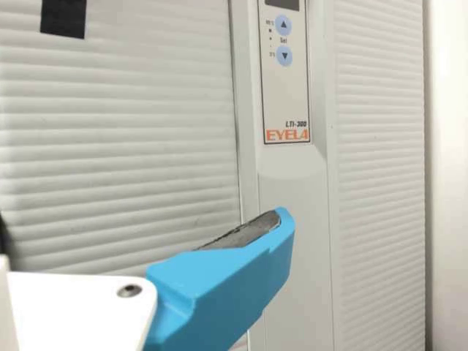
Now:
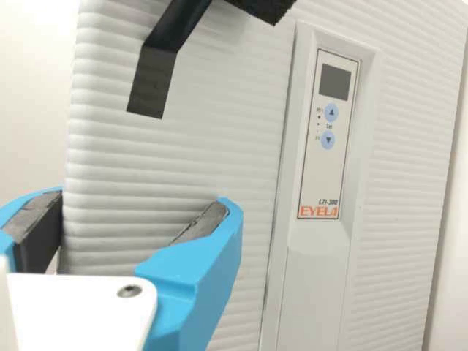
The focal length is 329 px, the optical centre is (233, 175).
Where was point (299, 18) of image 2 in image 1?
out of view
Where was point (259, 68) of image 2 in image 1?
out of view
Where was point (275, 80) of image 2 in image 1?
out of view
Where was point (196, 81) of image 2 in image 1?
out of view
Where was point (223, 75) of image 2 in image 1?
out of view
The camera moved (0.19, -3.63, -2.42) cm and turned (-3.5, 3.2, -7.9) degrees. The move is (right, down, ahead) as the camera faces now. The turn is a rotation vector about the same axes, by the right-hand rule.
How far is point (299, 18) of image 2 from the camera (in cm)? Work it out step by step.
Match in image 1: out of view, so can't triangulate
Depth by eye ≈ 12.9 cm
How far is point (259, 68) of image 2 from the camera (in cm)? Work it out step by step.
Match in image 1: out of view, so can't triangulate
Depth by eye ≈ 12.3 cm
